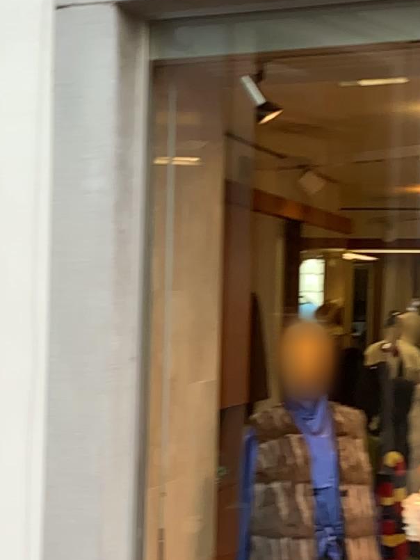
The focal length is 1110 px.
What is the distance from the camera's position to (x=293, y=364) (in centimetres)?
356

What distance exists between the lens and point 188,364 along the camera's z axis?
350 cm

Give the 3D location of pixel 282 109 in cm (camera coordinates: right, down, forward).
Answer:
(30, -70, 454)

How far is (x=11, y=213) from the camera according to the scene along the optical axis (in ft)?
10.4

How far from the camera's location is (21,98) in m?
3.18

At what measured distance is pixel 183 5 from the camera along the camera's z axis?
3.05 metres

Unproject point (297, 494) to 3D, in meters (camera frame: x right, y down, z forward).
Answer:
(0.28, 0.67, 3.44)

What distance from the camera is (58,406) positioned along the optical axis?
307cm

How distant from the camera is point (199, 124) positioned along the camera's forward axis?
3649 millimetres

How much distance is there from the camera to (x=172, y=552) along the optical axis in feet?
11.2

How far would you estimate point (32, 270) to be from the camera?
314 cm

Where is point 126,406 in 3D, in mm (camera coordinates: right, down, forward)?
(-242, 367, 3222)
